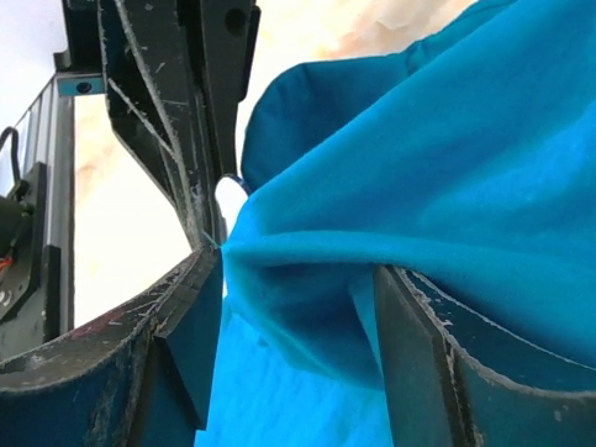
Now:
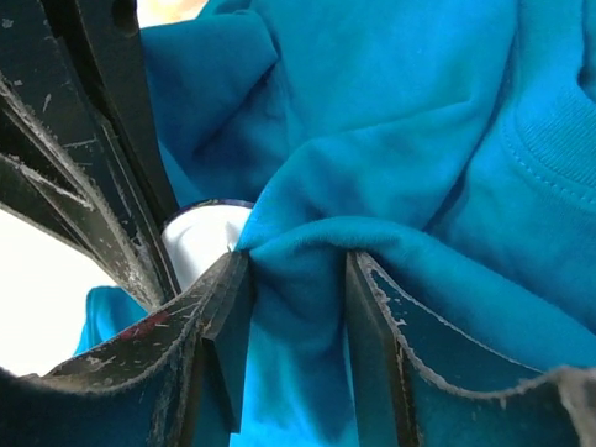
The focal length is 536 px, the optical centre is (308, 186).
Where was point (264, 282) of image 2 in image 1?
moved
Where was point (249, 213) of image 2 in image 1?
moved
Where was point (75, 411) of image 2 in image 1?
on the gripper
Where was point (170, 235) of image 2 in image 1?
moved
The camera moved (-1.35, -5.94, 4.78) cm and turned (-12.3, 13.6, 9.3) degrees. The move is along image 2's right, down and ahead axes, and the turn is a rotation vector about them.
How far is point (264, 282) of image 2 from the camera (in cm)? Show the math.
In image 1: it moved, so can't triangulate
Estimated depth ~ 14.3 cm
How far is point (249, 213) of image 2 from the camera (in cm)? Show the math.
In image 1: it moved, so can't triangulate
Estimated depth ~ 14.5 cm
